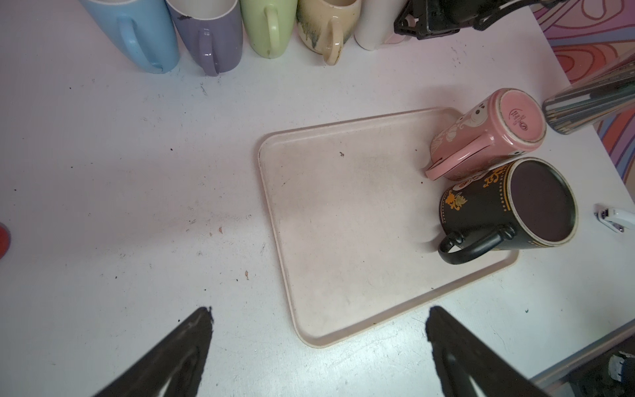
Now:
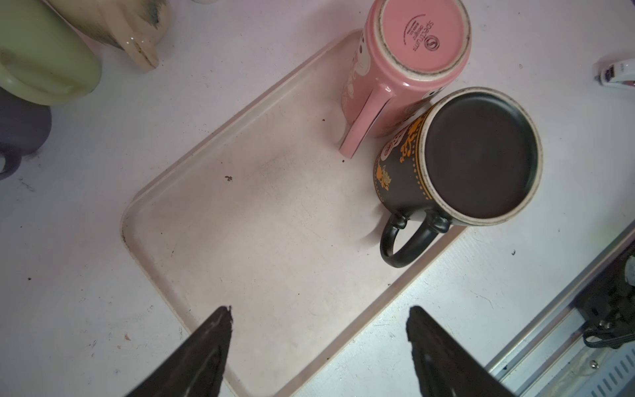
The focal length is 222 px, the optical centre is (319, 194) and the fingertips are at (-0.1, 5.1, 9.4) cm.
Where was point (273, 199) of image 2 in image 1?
[367, 183]
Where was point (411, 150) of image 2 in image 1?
[498, 178]
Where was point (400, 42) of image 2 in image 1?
[507, 116]
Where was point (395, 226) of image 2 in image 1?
[453, 240]
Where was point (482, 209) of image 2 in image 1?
[539, 232]
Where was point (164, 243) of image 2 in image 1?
[280, 174]
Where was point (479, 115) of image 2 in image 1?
[542, 179]
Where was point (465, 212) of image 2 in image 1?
[530, 229]
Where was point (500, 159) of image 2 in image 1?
[552, 208]
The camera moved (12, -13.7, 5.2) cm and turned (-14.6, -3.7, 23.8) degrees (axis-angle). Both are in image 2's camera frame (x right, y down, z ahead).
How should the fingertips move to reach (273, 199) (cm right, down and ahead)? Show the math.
Same point in image 1: (367, 183)
Lens distortion: small
With the camera's turn undone = (367, 183) rotated by (14.6, 3.7, -23.8) degrees = (364, 102)
Shift in y = 102 - 199 = -97 px
Pixels from centre = 102 - 194 = -92 px
Depth = (focal length * move down - pixels from centre * move ahead) / shift = (222 * (-13.7) - (-92) * 5.2) / (-97) = (-3041.4 - (-478.4)) / (-97) = -2563 / (-97) = 26.4 cm
Right of the camera = (x - centre x) * depth / focal length = (273 - 319) * 26.4 / 222 = -5.5 cm
Down from the camera = (y - centre y) * depth / focal length = (199 - 194) * 26.4 / 222 = 0.6 cm
From the fingertips = (right, down, depth) - fingertips = (-5.5, 0.6, 26.4) - (-0.1, 5.1, 9.4) = (-5.4, -4.5, 17.0) cm
Is that point where the fingertips would close? no
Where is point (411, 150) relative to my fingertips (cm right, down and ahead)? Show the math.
Same point in image 1: (498, 178)
Lens distortion: small
With the camera's turn undone = (498, 178) rotated by (14.6, 3.7, -23.8) degrees = (505, 29)
Shift in y = 29 - 150 = -121 px
Pixels from centre = 29 - 194 = -165 px
Depth = (focal length * move down - pixels from centre * move ahead) / shift = (222 * (-13.7) - (-165) * 5.2) / (-121) = (-3041.4 - (-858)) / (-121) = -2183.4 / (-121) = 18.0 cm
Right of the camera ≈ 7.4 cm
Down from the camera ≈ -3.4 cm
From the fingertips = (right, down, depth) - fingertips = (7.4, -3.4, 18.0) - (-0.1, 5.1, 9.4) = (7.5, -8.5, 8.6) cm
Is that point where the fingertips would close? no
